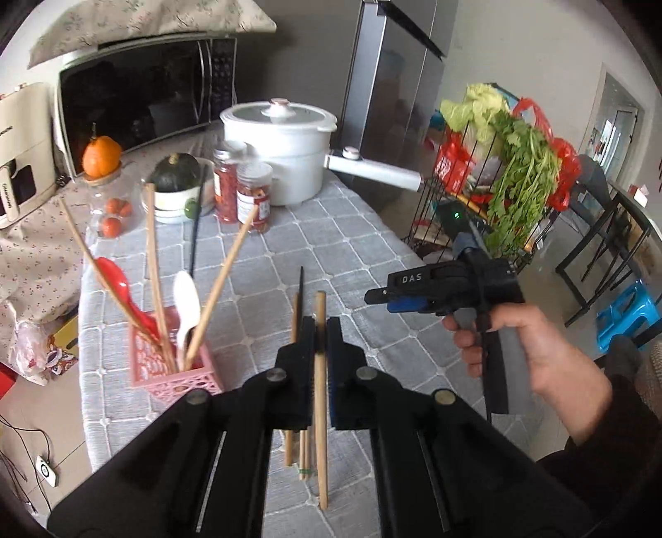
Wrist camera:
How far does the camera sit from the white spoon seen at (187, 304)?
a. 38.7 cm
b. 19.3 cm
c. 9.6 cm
b
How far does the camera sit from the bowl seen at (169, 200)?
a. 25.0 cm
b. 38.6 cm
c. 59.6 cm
b
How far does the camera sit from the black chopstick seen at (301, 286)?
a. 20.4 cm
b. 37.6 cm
b
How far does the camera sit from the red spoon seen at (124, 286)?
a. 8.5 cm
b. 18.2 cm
b
